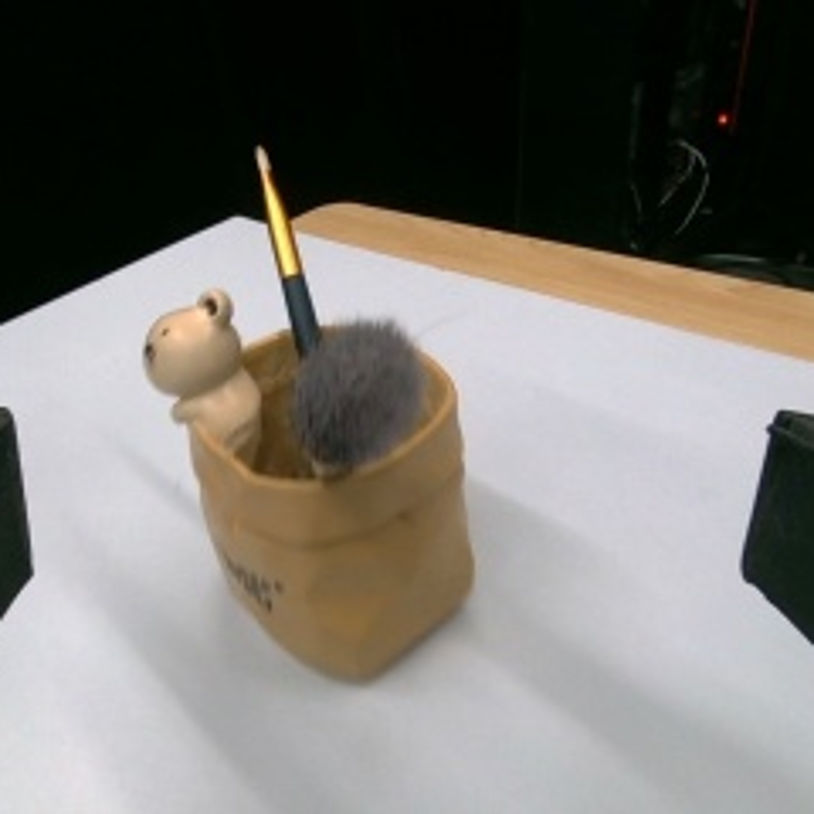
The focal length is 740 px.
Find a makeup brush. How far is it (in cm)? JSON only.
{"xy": [361, 374], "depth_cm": 11.9}
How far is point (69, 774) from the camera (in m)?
0.203
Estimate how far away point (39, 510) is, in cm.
30.5
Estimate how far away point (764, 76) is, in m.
1.586
